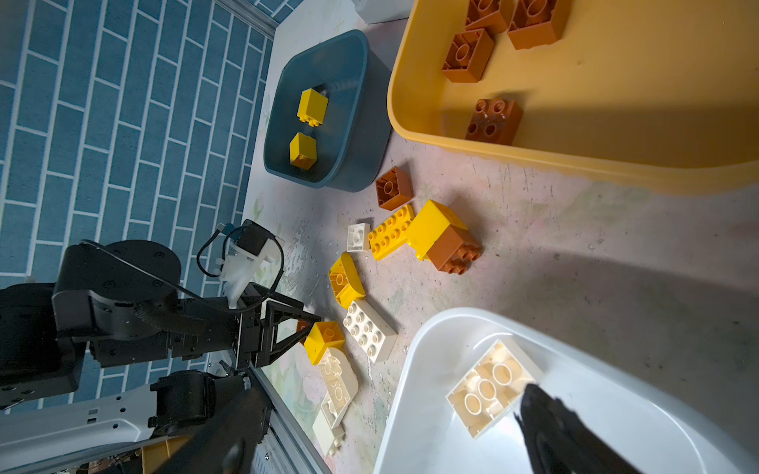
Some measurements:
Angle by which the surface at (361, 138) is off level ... 81°
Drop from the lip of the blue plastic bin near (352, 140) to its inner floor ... 2.5 in
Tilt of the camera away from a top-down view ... 47°
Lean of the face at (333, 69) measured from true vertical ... 8°
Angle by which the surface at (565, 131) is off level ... 2°
